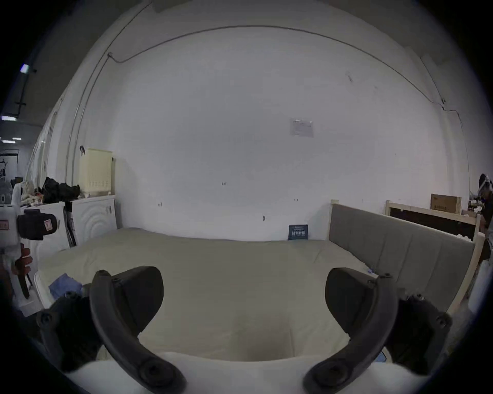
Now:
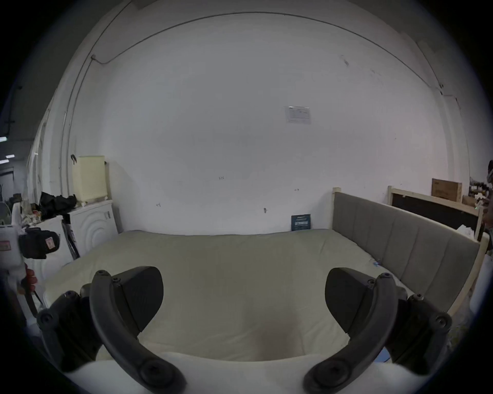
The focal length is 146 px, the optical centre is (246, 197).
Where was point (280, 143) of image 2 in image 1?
[282, 154]
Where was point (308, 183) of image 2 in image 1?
[307, 194]
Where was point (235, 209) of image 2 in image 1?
[234, 215]
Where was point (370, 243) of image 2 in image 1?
[364, 252]
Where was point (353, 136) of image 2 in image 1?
[353, 151]
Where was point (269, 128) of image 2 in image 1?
[273, 140]
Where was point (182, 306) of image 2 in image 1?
[175, 300]
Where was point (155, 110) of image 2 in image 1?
[165, 113]
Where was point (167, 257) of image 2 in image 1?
[164, 255]
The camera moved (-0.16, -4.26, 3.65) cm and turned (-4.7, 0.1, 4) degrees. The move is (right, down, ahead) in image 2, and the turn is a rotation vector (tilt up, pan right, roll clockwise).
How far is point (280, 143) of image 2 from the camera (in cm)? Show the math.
Same point in image 1: (282, 154)
Lens distortion: small
Corrected for the turn = (282, 154) rotated by (4.7, -0.1, -4) degrees = (279, 138)
Parallax in y = 138 − 143 = -5 px, too small to triangulate
Depth ≈ 110.7 cm
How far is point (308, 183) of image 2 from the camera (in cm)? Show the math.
Same point in image 1: (307, 194)
Lens distortion: small
Corrected for the turn = (307, 194) rotated by (4.7, -0.1, -4) degrees = (306, 178)
Parallax in y = 178 − 183 = -5 px, too small to triangulate
Depth ≈ 114.8 cm
